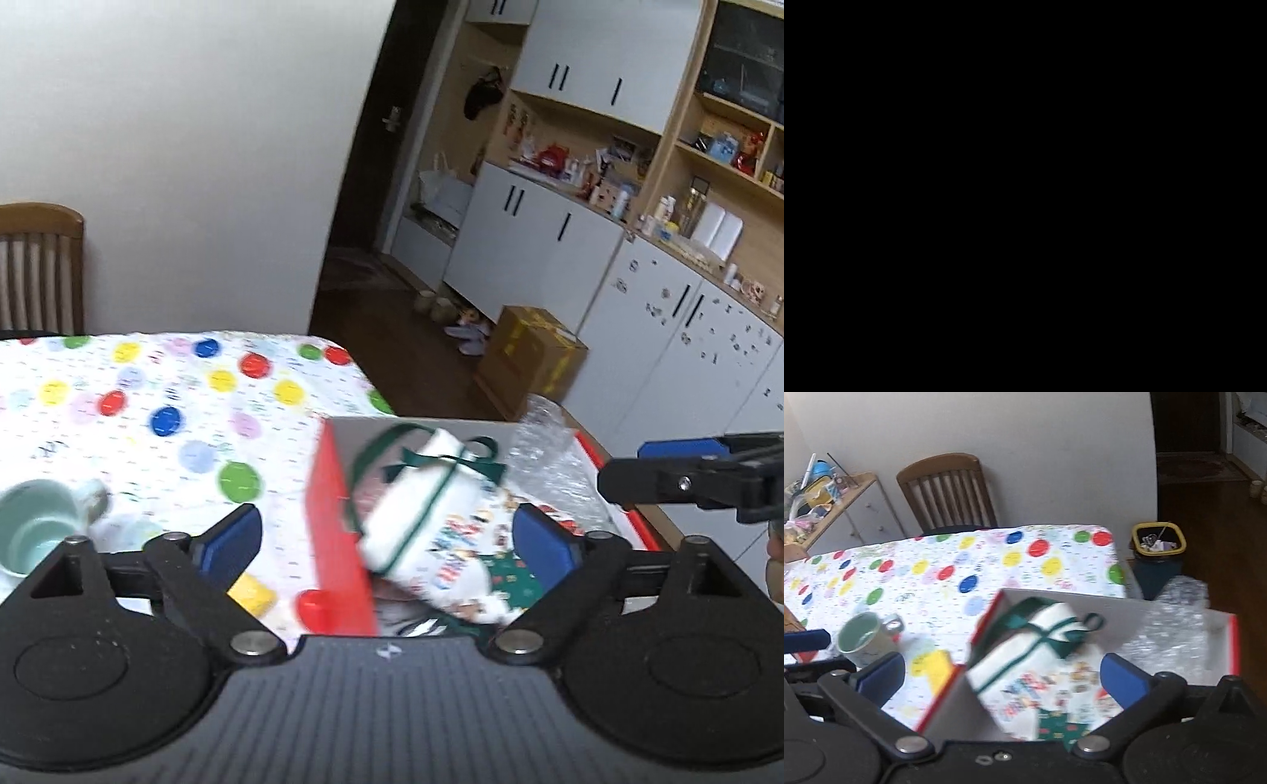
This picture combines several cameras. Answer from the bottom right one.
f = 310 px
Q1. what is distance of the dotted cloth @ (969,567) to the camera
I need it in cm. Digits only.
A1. 61.2

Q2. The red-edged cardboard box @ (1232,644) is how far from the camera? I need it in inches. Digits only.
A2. 9.9

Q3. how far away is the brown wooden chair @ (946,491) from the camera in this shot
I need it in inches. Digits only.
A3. 53.1

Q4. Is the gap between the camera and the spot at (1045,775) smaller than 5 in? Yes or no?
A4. yes

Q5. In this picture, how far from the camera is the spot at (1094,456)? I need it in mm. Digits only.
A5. 1183

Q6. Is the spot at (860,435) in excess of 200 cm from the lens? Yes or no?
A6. no

